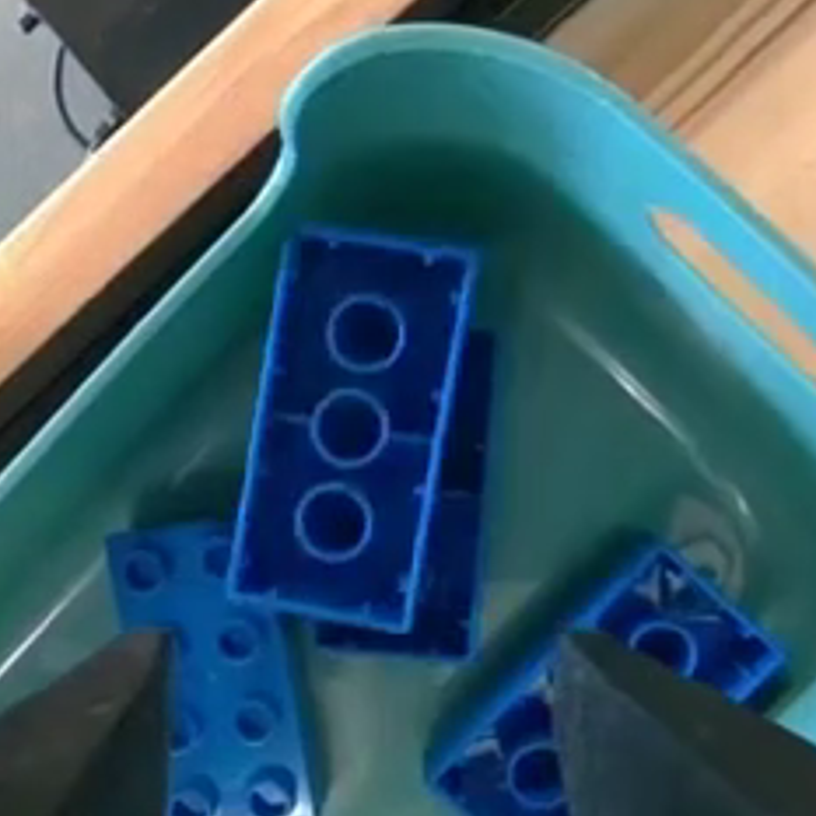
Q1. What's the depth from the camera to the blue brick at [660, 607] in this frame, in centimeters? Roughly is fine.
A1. Looks like 22 centimeters.

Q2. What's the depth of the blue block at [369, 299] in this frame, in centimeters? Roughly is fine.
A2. Looks like 19 centimeters.

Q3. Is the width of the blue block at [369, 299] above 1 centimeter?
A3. yes

